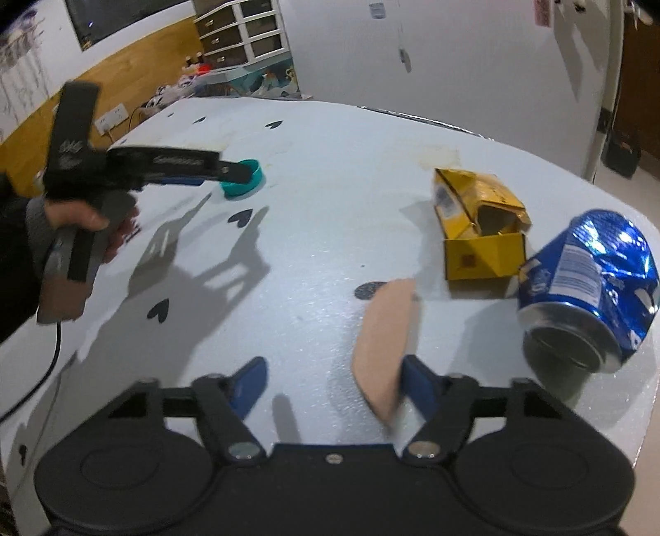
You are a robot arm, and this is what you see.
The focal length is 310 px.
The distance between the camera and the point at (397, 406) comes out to 153 millimeters.
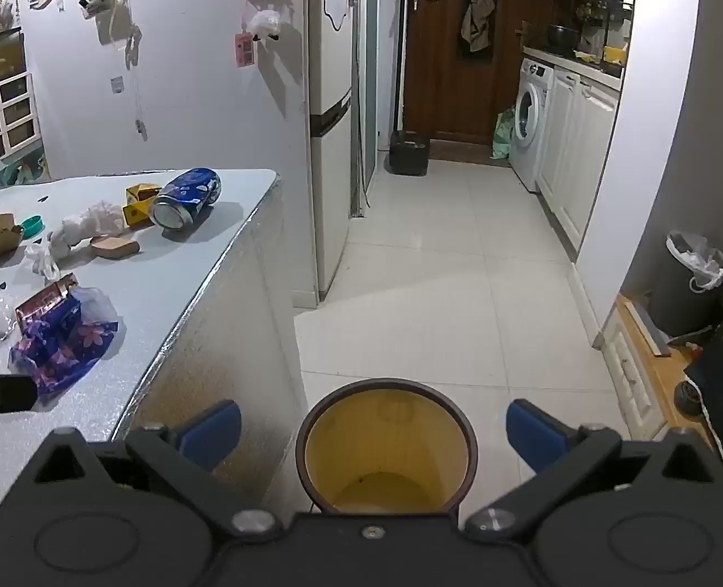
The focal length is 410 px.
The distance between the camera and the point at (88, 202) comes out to 606 millimeters.
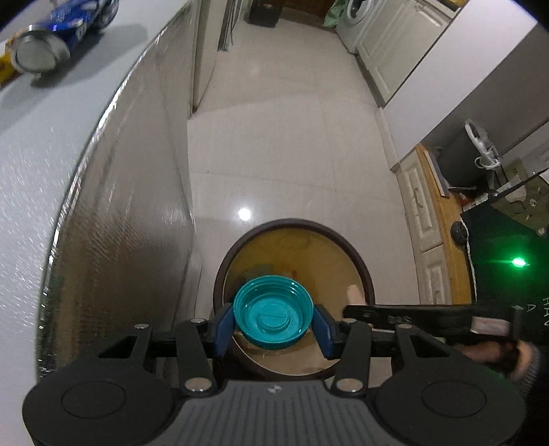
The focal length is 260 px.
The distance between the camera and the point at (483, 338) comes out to 129 millimeters.
